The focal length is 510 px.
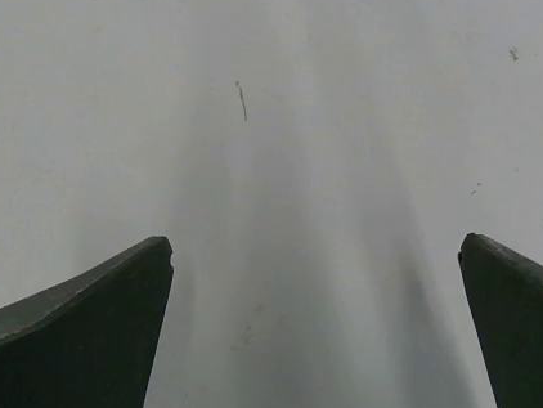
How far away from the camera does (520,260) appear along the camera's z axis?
4.55 inches

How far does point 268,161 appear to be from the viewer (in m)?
0.239

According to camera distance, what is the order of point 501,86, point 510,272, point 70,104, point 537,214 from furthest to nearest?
point 70,104, point 501,86, point 537,214, point 510,272

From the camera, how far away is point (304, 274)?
21.3 centimetres

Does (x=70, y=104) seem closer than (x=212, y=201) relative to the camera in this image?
No

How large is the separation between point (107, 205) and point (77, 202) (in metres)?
0.015

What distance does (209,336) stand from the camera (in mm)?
209

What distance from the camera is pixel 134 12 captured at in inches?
11.60

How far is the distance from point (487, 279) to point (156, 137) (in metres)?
0.179

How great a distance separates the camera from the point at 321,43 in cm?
26.3

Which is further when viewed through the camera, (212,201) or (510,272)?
(212,201)

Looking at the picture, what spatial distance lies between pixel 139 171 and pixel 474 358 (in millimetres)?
170

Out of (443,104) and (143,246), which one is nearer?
(143,246)

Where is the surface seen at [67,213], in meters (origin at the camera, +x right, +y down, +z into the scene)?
(-0.095, 0.004, 0.245)

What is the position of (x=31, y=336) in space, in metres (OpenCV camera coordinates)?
(-0.038, 0.021, 0.085)

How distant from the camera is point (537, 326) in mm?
96

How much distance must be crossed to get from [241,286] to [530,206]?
129mm

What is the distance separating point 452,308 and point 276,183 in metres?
0.094

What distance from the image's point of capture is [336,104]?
245mm

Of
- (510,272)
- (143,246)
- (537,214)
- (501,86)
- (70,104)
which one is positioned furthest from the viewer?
(70,104)

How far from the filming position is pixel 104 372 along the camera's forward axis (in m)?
0.110

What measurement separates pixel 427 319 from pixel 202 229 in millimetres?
104

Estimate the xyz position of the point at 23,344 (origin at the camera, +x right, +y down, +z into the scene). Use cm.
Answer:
(-3.8, 2.2, 8.2)
